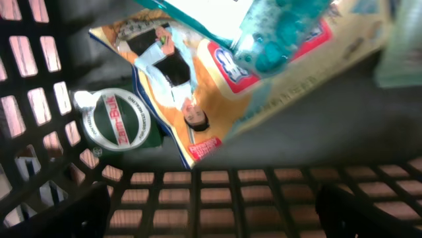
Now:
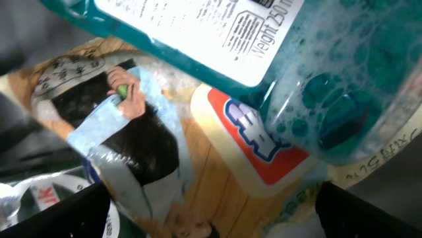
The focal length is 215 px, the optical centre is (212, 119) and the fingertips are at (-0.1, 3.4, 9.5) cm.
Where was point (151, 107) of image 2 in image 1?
[177, 49]
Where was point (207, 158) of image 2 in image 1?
[204, 77]
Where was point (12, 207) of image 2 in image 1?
[92, 107]
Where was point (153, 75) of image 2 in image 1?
[178, 32]
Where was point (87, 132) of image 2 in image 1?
[144, 59]
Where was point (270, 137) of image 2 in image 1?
[238, 69]
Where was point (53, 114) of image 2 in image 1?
[127, 48]
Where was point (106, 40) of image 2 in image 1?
[151, 11]
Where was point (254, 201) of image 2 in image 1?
[228, 101]
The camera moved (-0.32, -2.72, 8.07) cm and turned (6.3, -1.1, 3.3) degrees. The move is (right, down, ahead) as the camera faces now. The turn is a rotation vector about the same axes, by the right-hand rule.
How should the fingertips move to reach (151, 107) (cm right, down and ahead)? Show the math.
In image 1: (177, 49)
Lens distortion: small
With the camera's turn undone = (177, 49) rotated by (-6.3, 1.1, -3.3) degrees = (179, 76)
Disparity in y = 76 - 107 = -31 px
Pixels from centre = 76 - 119 = -43 px
Depth = (focal length × move down - pixels from centre × move ahead) / disparity = (215 × (-2.72) - (-43) × 8.07) / (-31) = (-584.8 - (-347.01)) / (-31) = -237.79 / (-31) = 7.7 cm
Right of the camera = (x - centre x) × depth / focal length = (151 - 212) × 7.7 / 215 = -2.2 cm
Down from the camera = (y - centre y) × depth / focal length = (107 - 119) × 7.7 / 215 = -0.4 cm
Offset = (right, down, depth) - fingertips = (-2.2, -0.4, 7.7) - (-0.1, 3.4, 9.5) = (-2.1, -3.8, -1.8) cm
Is that point where the fingertips would close? no
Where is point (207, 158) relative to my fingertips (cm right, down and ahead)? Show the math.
In image 1: (204, 77)
Lens distortion: small
With the camera's turn undone = (204, 77) rotated by (-6.3, 1.1, -3.3) degrees = (207, 102)
Disparity in y = 102 - 158 = -56 px
Pixels from centre = 102 - 119 = -17 px
Depth = (focal length × move down - pixels from centre × move ahead) / disparity = (215 × (-2.72) - (-17) × 8.07) / (-56) = (-584.8 - (-137.19)) / (-56) = -447.61 / (-56) = 8.0 cm
Right of the camera = (x - centre x) × depth / focal length = (207 - 212) × 8.0 / 215 = -0.2 cm
Down from the camera = (y - centre y) × depth / focal length = (158 - 119) × 8.0 / 215 = 1.5 cm
Offset = (right, down, depth) - fingertips = (-0.2, 1.5, 8.0) - (-0.1, 3.4, 9.5) = (-0.1, -1.9, -1.5) cm
Is that point where the fingertips would close? no
